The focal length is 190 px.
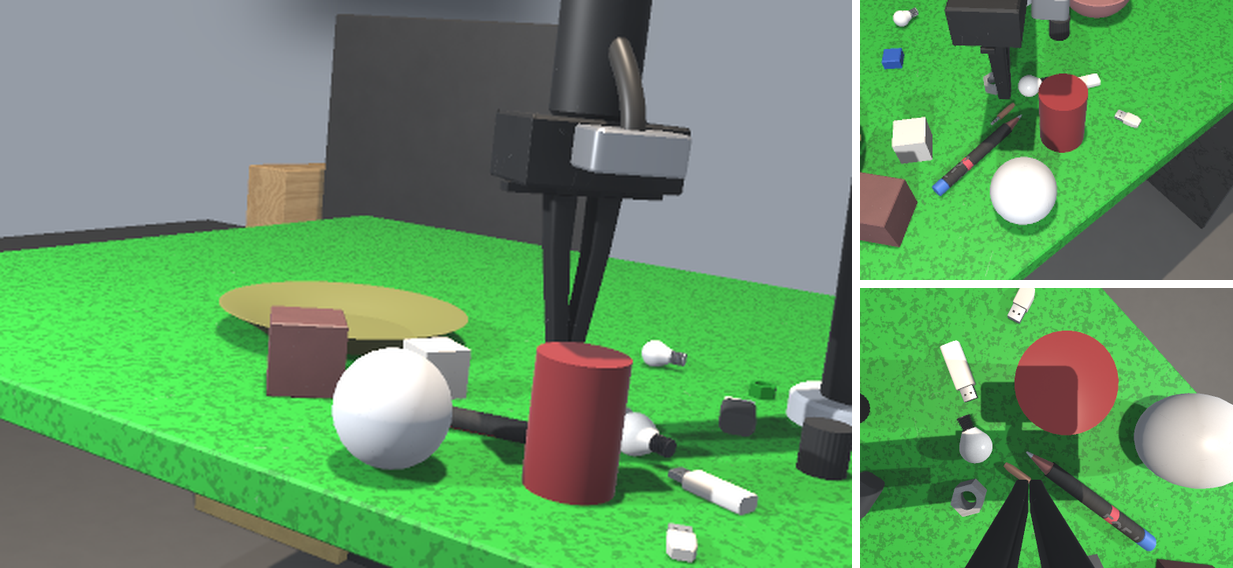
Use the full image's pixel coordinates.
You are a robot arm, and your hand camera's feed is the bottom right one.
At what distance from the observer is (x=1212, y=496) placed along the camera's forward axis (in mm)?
197

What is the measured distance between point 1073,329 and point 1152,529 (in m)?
0.198

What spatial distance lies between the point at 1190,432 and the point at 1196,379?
1128 mm

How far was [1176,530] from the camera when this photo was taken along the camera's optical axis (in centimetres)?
19.7

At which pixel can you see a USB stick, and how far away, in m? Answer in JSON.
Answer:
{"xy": [959, 370], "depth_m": 0.154}

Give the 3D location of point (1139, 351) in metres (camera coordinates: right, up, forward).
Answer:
(0.082, 0.070, 0.177)

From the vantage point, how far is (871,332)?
0.499 feet

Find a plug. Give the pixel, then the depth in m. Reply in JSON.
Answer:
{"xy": [1016, 472], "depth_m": 0.170}

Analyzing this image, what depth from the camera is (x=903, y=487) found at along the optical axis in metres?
0.169

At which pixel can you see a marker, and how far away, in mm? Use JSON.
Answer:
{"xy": [1095, 503], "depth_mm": 172}

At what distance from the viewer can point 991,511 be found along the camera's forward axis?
17.9 cm

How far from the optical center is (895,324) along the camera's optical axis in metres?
0.154

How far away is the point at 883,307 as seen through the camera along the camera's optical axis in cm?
15.1

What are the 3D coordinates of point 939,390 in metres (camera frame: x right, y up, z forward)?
(-0.098, 0.034, 0.163)

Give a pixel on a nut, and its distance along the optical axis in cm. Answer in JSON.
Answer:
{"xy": [966, 505], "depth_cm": 16.9}

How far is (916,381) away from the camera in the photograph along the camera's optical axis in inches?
6.31

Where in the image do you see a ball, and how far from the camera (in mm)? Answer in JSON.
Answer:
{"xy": [1196, 440], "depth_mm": 122}

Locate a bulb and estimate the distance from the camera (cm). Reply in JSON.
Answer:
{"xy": [973, 442], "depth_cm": 14.6}
